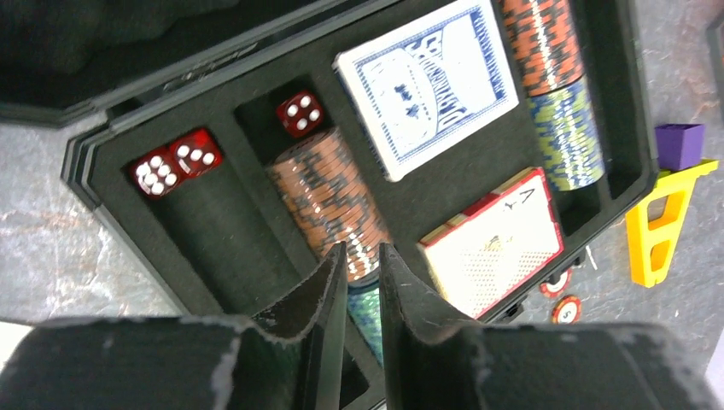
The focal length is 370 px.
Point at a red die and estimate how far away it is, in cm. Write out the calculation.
Location: (300, 113)
Edge pixels: (283, 125), (317, 103)
Size in pixels = sqrt((317 - 283)^2 + (125 - 103)^2) = 40 px
Real size ≈ 2.0 cm
Depth = focal length * real size / size in pixels = 370 * 2.0 / 40 = 18.5 cm
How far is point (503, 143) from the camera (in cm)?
21.9
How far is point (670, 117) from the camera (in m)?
0.37
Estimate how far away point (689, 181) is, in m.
0.37
